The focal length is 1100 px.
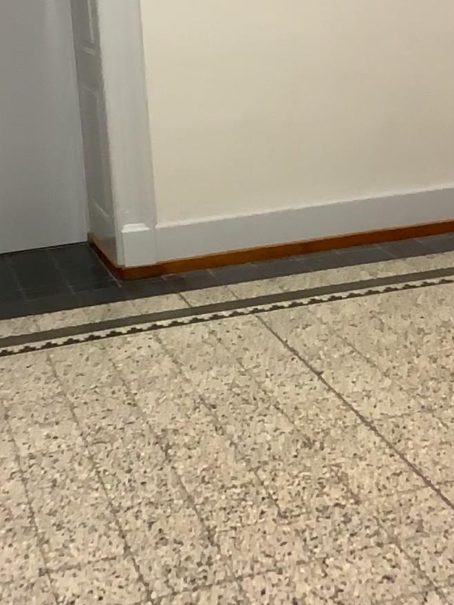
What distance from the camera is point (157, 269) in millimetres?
4777

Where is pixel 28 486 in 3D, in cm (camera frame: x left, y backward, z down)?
(54, -308, 50)

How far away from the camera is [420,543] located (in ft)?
8.89

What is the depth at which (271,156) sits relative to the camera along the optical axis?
15.9ft

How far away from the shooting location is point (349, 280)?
4608mm

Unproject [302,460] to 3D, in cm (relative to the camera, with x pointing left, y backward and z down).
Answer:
(-21, -313, 43)

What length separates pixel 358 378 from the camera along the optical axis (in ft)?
11.9

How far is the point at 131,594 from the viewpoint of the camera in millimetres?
2581

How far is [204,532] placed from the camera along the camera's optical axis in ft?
9.21

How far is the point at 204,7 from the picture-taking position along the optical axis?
4.57 m

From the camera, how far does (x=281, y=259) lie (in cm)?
494
